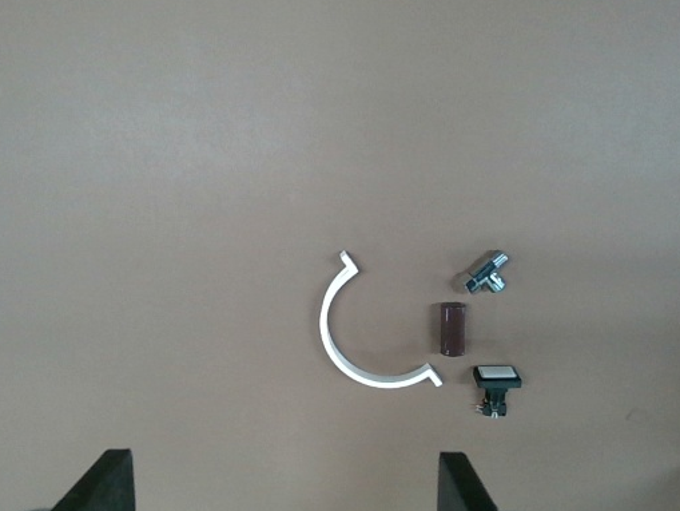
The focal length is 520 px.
Q1. How far from the camera would you say the spot at pixel (291,44) is?
A1. That's 601 millimetres.

Q2. How far into the scene is the spot at pixel (150,123), counting from the camera?
A2. Close to 618 millimetres.

Q3. Depth estimate for the spot at pixel (551,438), please.
A3. 655 millimetres from the camera.

Q4. please estimate depth for the spot at pixel (124,189)
A4. Close to 630 millimetres.

Q5. At what distance from the camera does the spot at pixel (648,212) appear?
A5. 614 millimetres from the camera.

Q6. How far away does the spot at pixel (282,293) sit from the point where this was shot?
A6. 641 millimetres from the camera.

